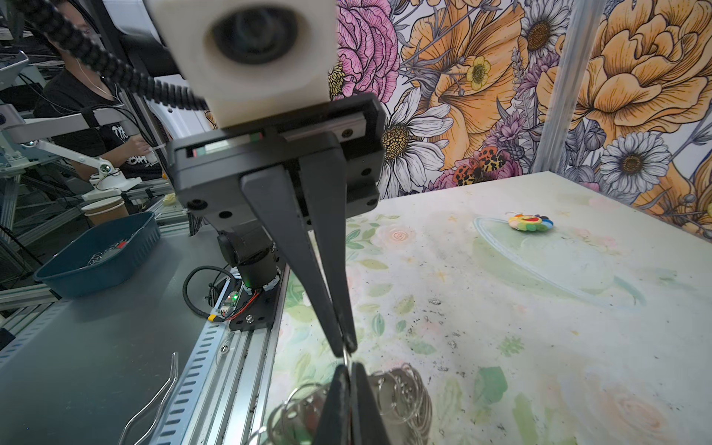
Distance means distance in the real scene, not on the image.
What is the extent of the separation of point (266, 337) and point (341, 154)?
348mm

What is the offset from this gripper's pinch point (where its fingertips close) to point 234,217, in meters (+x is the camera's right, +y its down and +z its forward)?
(-0.064, -0.060, 0.048)

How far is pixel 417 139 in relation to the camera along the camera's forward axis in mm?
678

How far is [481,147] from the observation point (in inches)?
27.75

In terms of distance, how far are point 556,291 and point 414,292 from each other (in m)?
0.205

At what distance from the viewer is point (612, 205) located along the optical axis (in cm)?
52.4

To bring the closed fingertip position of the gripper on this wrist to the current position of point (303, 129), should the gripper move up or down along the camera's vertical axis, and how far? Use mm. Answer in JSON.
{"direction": "up", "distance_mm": 96}

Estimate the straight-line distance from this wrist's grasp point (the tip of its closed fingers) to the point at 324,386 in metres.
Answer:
0.242

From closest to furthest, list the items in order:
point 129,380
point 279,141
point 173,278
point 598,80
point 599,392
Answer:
1. point 279,141
2. point 599,392
3. point 129,380
4. point 173,278
5. point 598,80

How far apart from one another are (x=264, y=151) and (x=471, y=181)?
0.772 metres

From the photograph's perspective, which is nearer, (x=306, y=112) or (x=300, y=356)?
(x=306, y=112)

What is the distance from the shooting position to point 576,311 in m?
0.339

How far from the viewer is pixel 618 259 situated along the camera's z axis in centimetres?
40.3

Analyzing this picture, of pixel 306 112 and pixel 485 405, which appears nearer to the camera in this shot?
pixel 306 112

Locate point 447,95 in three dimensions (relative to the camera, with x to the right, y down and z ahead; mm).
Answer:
(249, -333, 630)

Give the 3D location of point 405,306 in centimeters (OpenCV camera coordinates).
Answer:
(8.9, 10.3, 38.6)

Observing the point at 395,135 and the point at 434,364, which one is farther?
the point at 395,135

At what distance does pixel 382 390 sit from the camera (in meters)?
0.117

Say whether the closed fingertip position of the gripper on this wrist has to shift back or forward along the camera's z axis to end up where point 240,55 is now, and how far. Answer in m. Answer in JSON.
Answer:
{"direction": "back", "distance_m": 0.036}

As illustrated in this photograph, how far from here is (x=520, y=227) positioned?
488 mm

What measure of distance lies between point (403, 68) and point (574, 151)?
1.637 feet

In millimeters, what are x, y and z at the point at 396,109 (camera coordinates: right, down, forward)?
(124, -301, 638)

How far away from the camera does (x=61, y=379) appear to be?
36.8cm

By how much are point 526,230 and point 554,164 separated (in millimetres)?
376

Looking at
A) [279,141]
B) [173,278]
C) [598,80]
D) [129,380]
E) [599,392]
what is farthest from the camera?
[598,80]

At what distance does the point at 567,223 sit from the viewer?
496mm

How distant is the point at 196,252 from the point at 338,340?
0.620 meters
